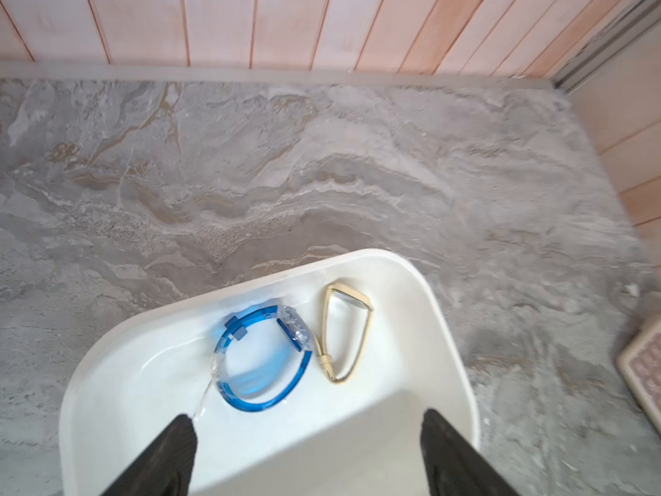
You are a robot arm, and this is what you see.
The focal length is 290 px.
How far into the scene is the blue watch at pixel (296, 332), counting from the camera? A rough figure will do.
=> It's 21 centimetres away.
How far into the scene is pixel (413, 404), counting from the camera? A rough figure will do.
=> It's 25 centimetres away.
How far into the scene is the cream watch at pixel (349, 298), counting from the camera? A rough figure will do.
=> It's 24 centimetres away.
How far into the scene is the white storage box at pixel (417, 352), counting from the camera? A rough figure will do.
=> It's 24 centimetres away.
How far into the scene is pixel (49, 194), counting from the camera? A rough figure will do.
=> It's 21 centimetres away.
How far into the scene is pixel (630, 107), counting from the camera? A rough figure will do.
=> It's 49 centimetres away.
